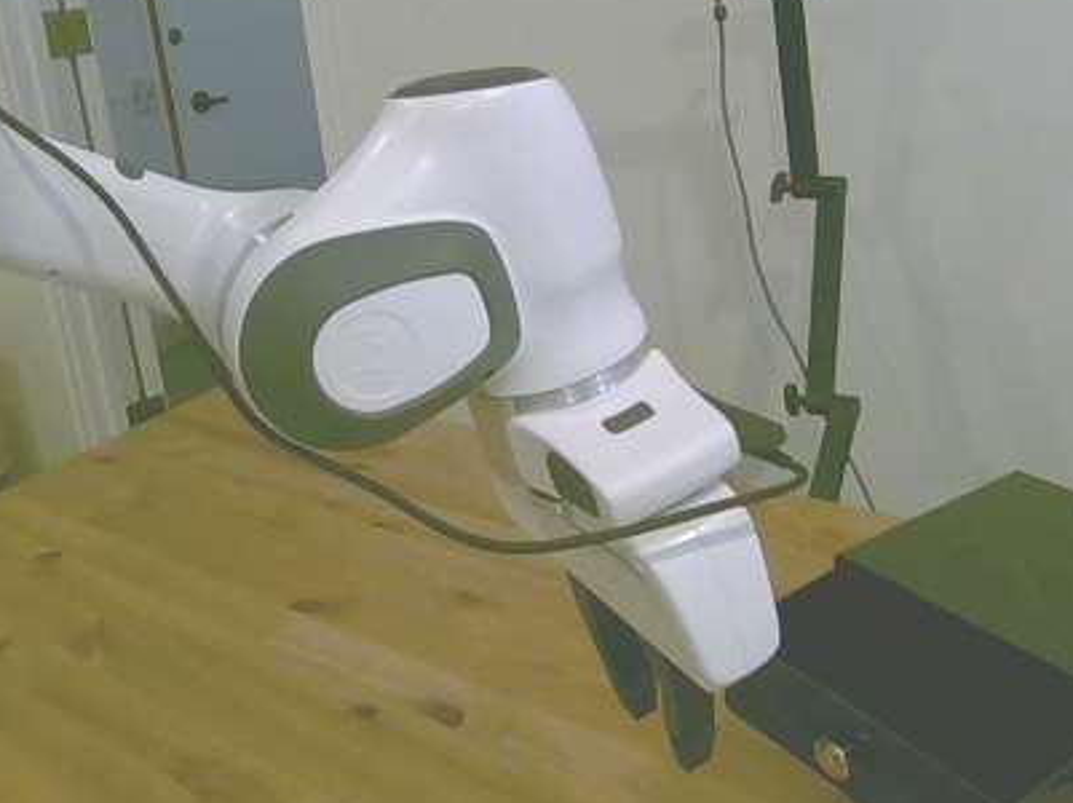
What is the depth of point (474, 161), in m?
0.408
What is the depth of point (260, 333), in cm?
39.0
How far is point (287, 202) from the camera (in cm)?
47.2
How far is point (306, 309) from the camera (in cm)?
38.3
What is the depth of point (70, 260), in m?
0.467
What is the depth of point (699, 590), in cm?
40.1
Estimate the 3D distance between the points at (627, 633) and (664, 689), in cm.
6.2
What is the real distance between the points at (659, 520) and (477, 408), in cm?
9.3
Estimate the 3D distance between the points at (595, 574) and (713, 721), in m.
0.091
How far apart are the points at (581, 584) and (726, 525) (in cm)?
14.7
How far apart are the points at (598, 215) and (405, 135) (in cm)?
8.6
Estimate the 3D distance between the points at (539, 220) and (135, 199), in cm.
18.6
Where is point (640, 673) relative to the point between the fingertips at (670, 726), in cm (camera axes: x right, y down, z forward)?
-1.0, -1.9, 2.0
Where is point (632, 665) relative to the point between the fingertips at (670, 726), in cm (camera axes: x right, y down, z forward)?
-1.5, -2.5, 1.7
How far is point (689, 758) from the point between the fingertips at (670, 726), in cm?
3.7
